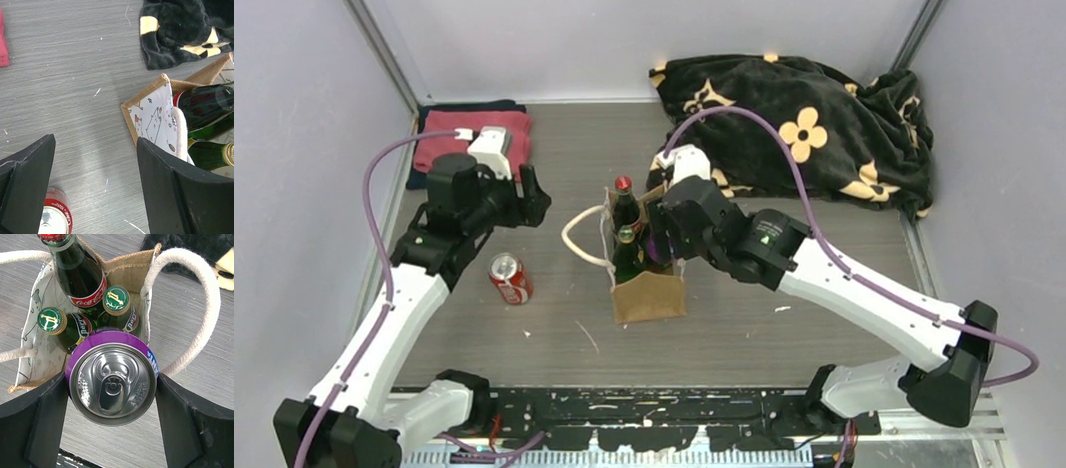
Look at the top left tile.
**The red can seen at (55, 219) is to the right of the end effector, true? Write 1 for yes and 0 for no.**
0

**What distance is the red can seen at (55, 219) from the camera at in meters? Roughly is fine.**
0.22 m.

